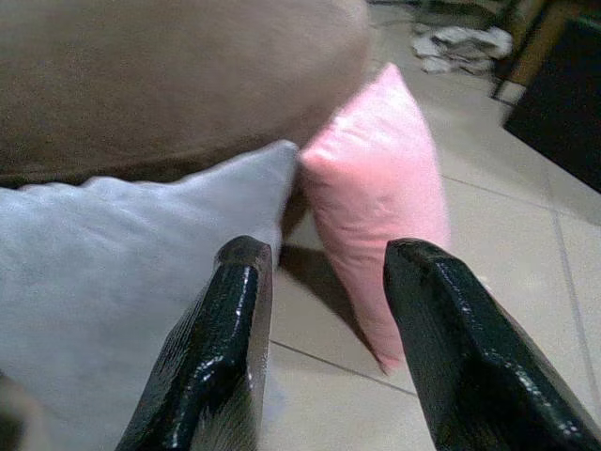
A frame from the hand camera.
closer: the point at [356, 59] or the point at [51, 134]: the point at [51, 134]
the point at [207, 38] camera depth: 36.3 cm
the point at [438, 298] range from camera: 7.1 cm
the point at [51, 134] distance from the point at [438, 298]: 32.0 cm
the point at [178, 140] observed depth: 32.8 cm
z offset the point at [599, 164] from the point at [583, 249]: 13.7 cm
dist the point at [178, 140] to the point at [356, 59]: 30.3 cm
